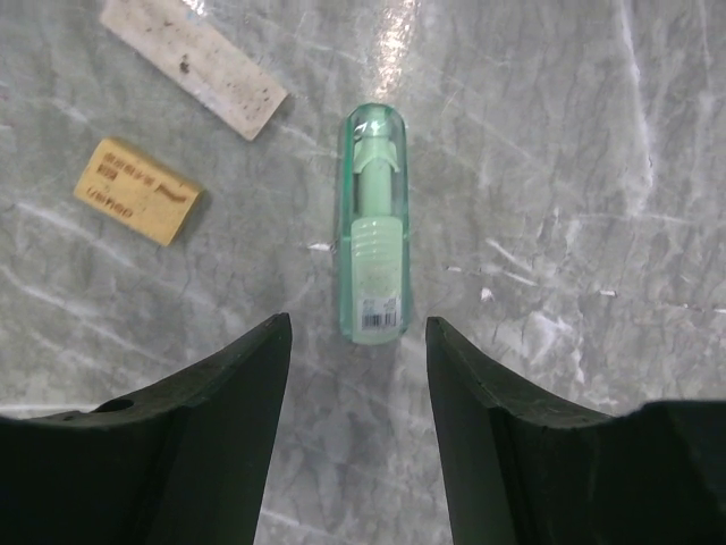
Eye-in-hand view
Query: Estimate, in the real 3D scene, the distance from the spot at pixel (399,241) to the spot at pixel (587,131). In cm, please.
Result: The estimated distance from the spot at pixel (587,131) to the spot at pixel (399,241) is 8.4 centimetres.
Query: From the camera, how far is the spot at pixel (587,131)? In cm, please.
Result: Judging by eye, the spot at pixel (587,131) is 16.8 centimetres from the camera.
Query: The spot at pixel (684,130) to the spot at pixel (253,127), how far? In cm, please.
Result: Going straight from the spot at pixel (684,130) to the spot at pixel (253,127) covers 16.4 centimetres.
